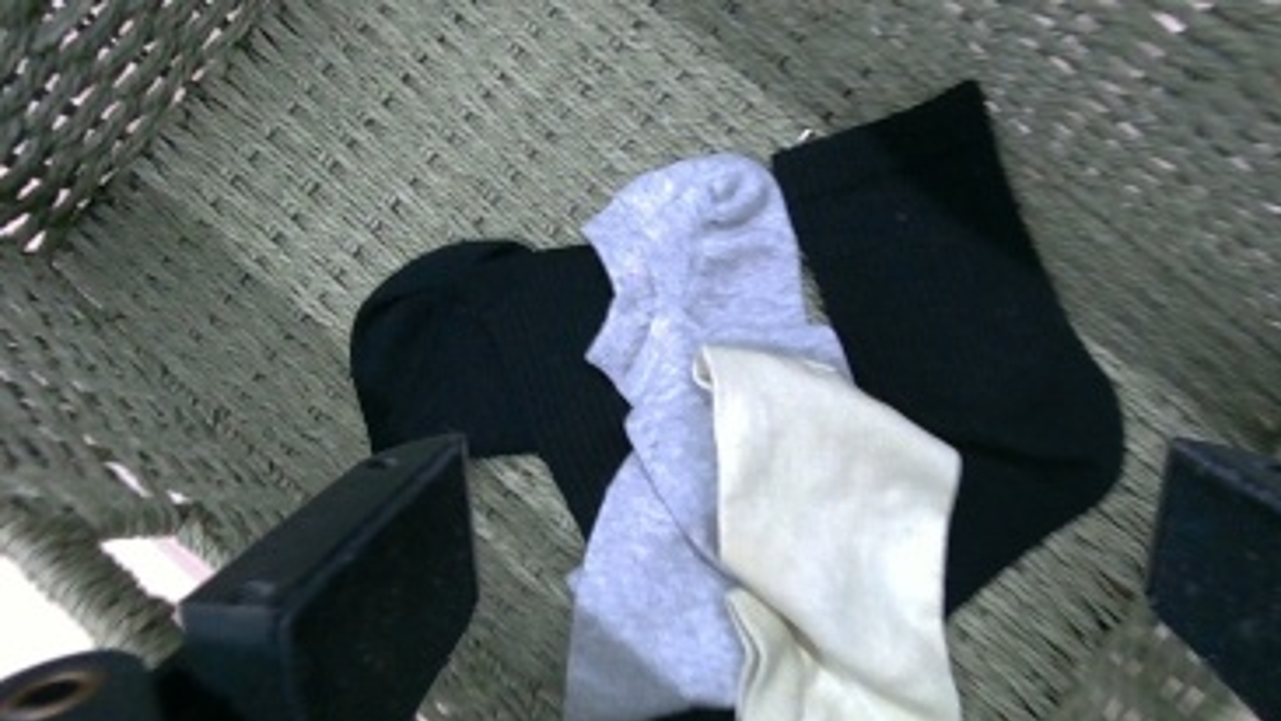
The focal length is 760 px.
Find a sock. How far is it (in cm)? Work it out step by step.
Pixel: (967, 351)
Opposite edges: (878, 124), (1045, 536)
Span in pixels = sqrt((1045 - 878)**2 + (536 - 124)**2) = 445 px
True span ~ 14.6 cm
Depth = focal length * true span / span in pixels = 760 * 14.6 / 445 = 24.9 cm
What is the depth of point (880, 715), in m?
0.24
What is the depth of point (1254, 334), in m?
0.25
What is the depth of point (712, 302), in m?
0.25
